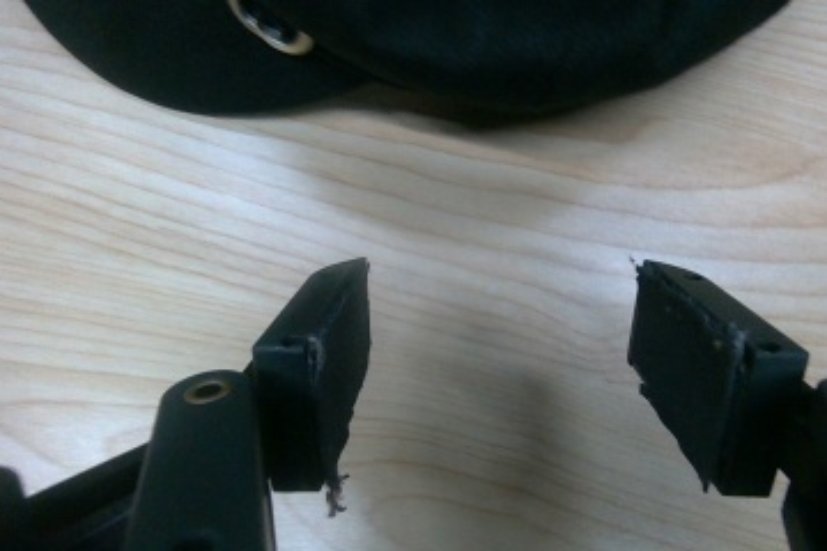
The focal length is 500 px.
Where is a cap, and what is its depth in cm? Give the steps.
Location: (207, 56)
Edge pixels: (76, 57), (708, 57)
Apparent span = 708 - 76 = 632 px
True span ~ 18.7 cm
Depth = focal length * true span / apparent span = 500 * 18.7 / 632 = 14.8 cm
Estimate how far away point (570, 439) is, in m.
0.13
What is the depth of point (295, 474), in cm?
7.2
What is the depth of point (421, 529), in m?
0.13
